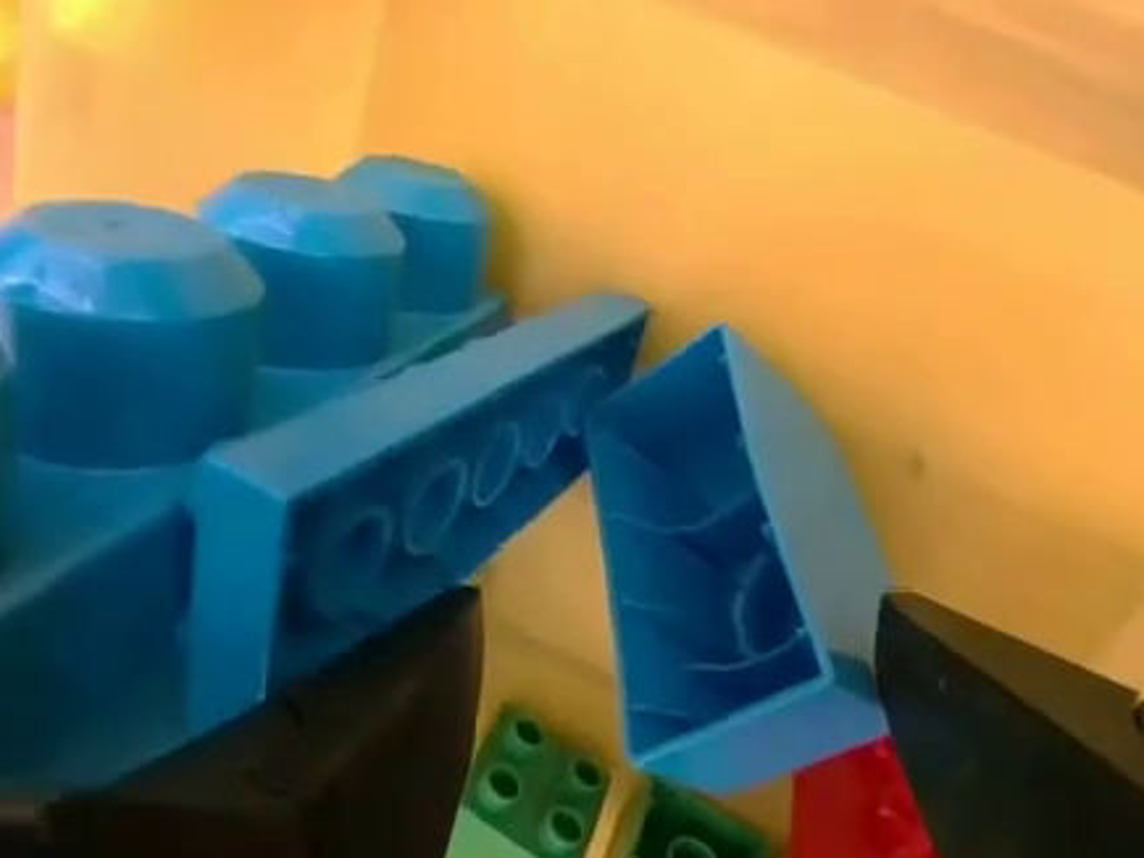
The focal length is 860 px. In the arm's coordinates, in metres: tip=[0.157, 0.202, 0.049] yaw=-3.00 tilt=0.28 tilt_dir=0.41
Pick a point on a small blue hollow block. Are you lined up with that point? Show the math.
Small blue hollow block: at (729, 569)
Where the gripper would land: (723, 514)
Error right in the picture ≈ 0.002 m
Error up in the picture ≈ -0.008 m
Picture right, in the arm's axes = (cos(yaw), sin(yaw)) = (cos(-3.00), sin(-3.00)) = (-0.990, -0.141)
Picture up, in the arm's axes = (-sin(yaw), cos(yaw)) = (0.141, -0.990)
Move = error right × picture right + error up × picture up = 0.002 × (-0.990, -0.141) + (-0.008) × (0.141, -0.990) = (-0.003, 0.008) m
Target = tip + move = (0.157, 0.202) + (-0.003, 0.008) = (0.154, 0.210) m
Length of the move = √((-0.003)² + 0.008²) = 0.009 m
Lined up (within 0.02 m)? 0.009 < 0.02, so yes
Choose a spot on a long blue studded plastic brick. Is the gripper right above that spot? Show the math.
Long blue studded plastic brick: at (130, 396)
Where the gripper would land: (723, 514)
Error right in the picture ≈ -0.047 m
Error up in the picture ≈ 0.036 m
Picture right, in the arm's axes = (cos(yaw), sin(yaw)) = (cos(-3.00), sin(-3.00)) = (-0.990, -0.141)
Picture up, in the arm's axes = (-sin(yaw), cos(yaw)) = (0.141, -0.990)
Move = error right × picture right + error up × picture up = -0.047 × (-0.990, -0.141) + 0.036 × (0.141, -0.990) = (0.052, -0.029) m
Target = tip + move = (0.157, 0.202) + (0.052, -0.029) = (0.209, 0.173) m
Length of the move = √(0.052² + (-0.029)²) = 0.060 m
Lined up (within 0.02 m)? 0.060 ≥ 0.02, so no
